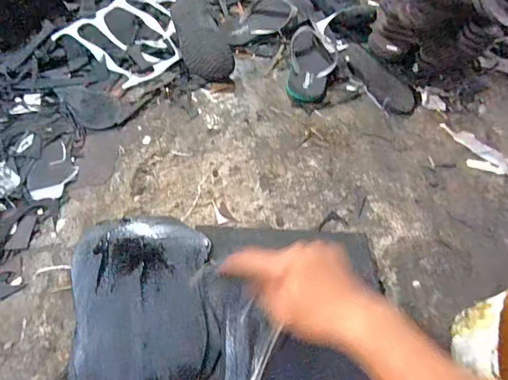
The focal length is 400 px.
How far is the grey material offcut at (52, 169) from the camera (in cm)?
78.9
